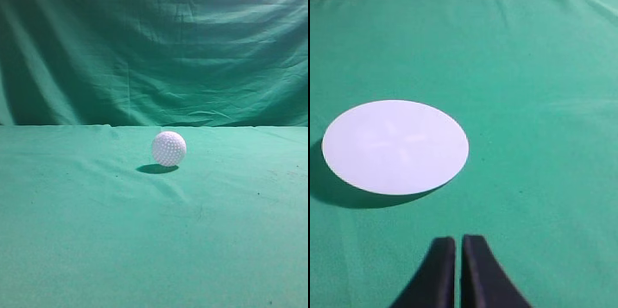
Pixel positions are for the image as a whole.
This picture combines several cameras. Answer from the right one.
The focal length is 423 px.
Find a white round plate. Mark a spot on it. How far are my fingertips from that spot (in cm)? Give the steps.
Where the fingertips would meet: at (460, 269), depth ≈ 12.0 cm
White round plate: at (395, 147), depth ≈ 34.0 cm
Ahead = object depth − fingertip depth = 34.0 − 12.0 = 22.0 cm
Right of the fingertips ≈ -4.8 cm
Down from the fingertips ≈ -4.0 cm
Straight-line distance = √(ahead² + right² + down²) = √(22.0² + (-4.8)² + (-4.0)²) = 22.9 cm
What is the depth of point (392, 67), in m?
0.461
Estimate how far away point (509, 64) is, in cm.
45.8
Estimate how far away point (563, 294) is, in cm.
24.4
